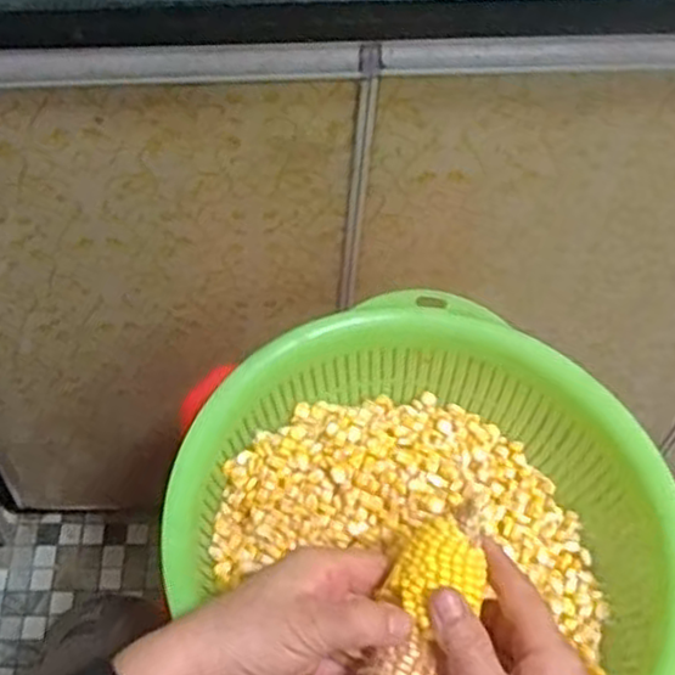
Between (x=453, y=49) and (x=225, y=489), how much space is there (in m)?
0.340

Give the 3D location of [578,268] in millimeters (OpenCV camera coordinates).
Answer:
(210, -63, 750)

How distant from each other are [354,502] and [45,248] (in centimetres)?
33.9

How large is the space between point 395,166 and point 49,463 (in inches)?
28.13

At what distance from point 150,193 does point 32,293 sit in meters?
0.176

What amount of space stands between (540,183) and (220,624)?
0.424m

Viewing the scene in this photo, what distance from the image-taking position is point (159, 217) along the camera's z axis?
66.2 cm

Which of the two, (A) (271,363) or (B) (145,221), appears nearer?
(A) (271,363)

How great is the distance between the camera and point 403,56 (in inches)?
22.17

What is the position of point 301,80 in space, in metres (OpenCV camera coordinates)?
(-0.025, -0.180, 0.568)

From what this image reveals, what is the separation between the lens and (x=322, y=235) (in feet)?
2.287

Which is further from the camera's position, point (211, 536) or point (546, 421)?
point (546, 421)

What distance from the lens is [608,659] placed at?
1.760ft

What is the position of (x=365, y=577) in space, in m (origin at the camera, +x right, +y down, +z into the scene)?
(0.014, 0.132, 0.476)

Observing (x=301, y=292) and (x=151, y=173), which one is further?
(x=301, y=292)

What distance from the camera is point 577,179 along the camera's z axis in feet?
2.180

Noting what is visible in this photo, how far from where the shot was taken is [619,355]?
886mm

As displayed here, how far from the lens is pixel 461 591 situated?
450 millimetres

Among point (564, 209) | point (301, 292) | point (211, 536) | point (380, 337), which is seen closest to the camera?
point (211, 536)

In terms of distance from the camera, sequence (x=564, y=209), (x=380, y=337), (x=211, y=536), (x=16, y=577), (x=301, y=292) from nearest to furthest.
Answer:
(x=211, y=536)
(x=380, y=337)
(x=564, y=209)
(x=301, y=292)
(x=16, y=577)

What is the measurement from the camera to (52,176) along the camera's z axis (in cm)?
61.9

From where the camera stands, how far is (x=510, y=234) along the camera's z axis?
72.0cm

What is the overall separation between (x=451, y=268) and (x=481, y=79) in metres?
0.201
